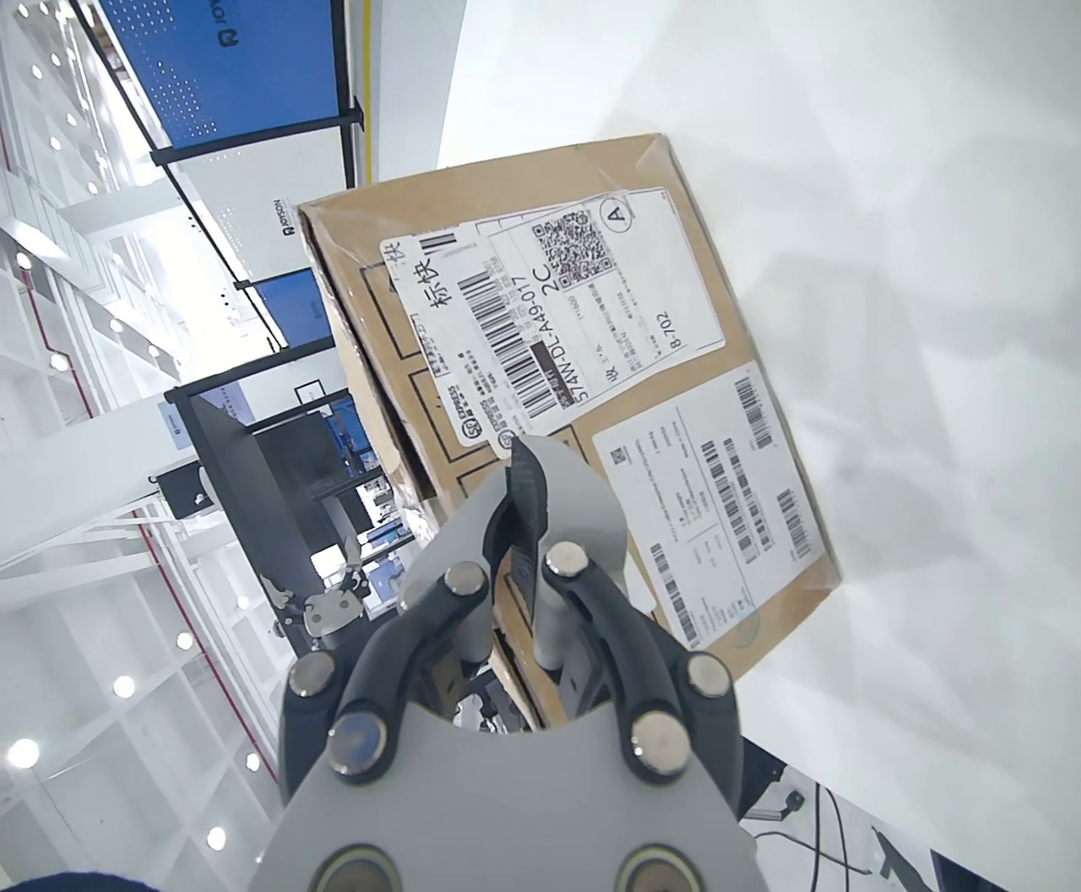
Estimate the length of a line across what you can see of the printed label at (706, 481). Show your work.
Physical size ≈ 10.0 cm
Edges: (673, 398), (757, 606)
Size in pixels = √((757 − 673)² + (606 − 398)²) = 224 px
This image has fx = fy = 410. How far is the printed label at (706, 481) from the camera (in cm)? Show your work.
Distance from the camera = focal length × physical size ÷ size in pixels = 410 × 10.0 ÷ 224 = 18.3 cm
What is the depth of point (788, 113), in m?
0.134
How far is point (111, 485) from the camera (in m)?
3.045
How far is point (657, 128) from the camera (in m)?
0.182
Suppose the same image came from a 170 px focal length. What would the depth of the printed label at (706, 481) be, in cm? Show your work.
Distance from the camera = focal length × physical size ÷ size in pixels = 170 × 10.0 ÷ 224 = 7.6 cm
